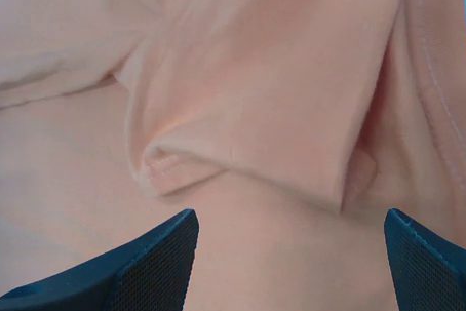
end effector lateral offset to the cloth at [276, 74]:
Left 7mm
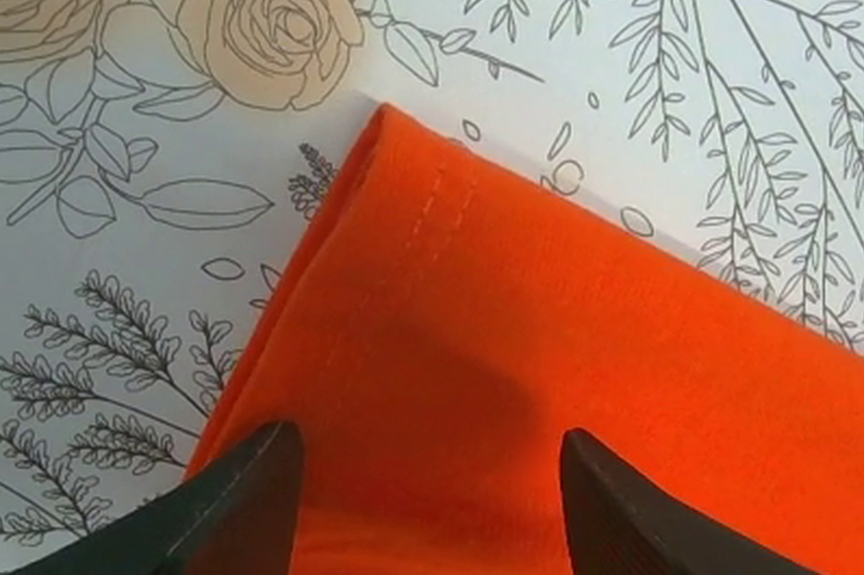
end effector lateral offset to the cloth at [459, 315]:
Right 6mm
